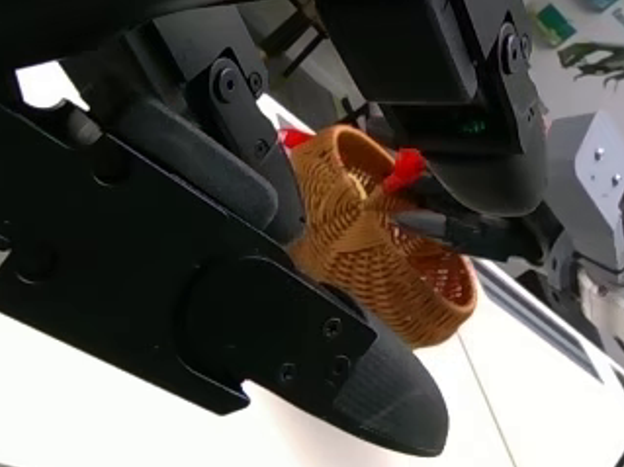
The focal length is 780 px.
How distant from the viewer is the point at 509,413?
764 mm

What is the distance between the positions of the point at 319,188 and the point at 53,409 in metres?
0.216

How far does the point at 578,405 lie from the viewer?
968mm

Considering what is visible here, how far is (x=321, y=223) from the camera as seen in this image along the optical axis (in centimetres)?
50.2

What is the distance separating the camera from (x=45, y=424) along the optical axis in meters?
0.346

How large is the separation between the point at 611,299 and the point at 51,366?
0.310m

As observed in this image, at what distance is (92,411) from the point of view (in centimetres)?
36.8

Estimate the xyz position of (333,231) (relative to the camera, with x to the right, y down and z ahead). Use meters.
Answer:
(0.015, -0.002, 0.497)

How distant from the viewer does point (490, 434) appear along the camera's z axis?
69.2 cm

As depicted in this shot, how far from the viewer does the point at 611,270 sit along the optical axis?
453mm

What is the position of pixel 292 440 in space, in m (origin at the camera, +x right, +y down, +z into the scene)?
(-0.009, 0.118, 0.466)

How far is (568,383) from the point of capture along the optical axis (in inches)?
39.58

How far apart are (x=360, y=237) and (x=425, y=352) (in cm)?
24.8

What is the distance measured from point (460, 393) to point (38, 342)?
43.2cm

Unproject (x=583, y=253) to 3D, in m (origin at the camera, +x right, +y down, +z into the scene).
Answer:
(0.164, 0.013, 0.455)

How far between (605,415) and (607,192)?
73.1 cm

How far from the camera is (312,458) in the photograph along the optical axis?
470 millimetres
